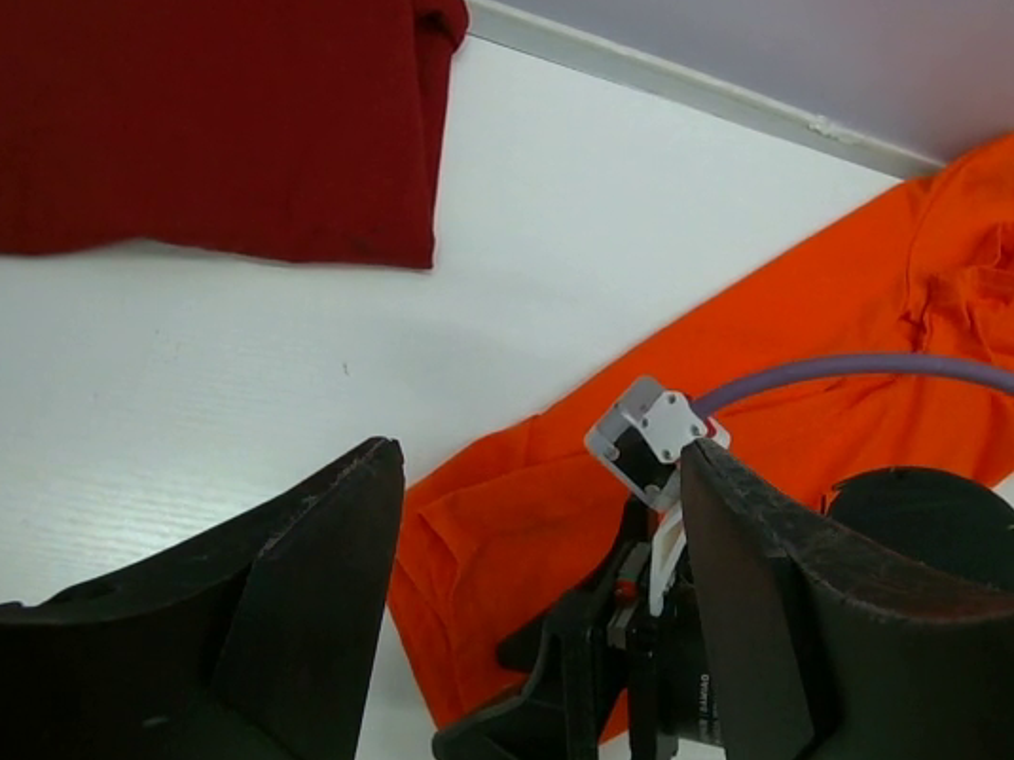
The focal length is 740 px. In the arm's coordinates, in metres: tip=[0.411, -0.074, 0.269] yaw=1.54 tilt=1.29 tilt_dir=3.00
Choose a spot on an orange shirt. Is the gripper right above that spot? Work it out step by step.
Orange shirt: pixel (870, 340)
Where the gripper would land: (392, 576)
Offset right in the picture ≈ 0.310 m
Offset up in the picture ≈ 0.165 m
Picture right, in the arm's axes = (cos(yaw), sin(yaw)) = (cos(1.54), sin(1.54)) = (0.031, 1.000)
Picture up, in the arm's axes = (-sin(yaw), cos(yaw)) = (-1.000, 0.031)
Move = offset right · picture right + offset up · picture up = 0.310 · (0.031, 1.000) + 0.165 · (-1.000, 0.031) = (-0.155, 0.315) m
Goal = tip + move = (0.411, -0.074) + (-0.155, 0.315) = (0.256, 0.241) m
Length of the move = √((-0.155)² + 0.315²) = 0.351 m
Lined up (within 0.02 m)? 0.351 ≥ 0.02, so no
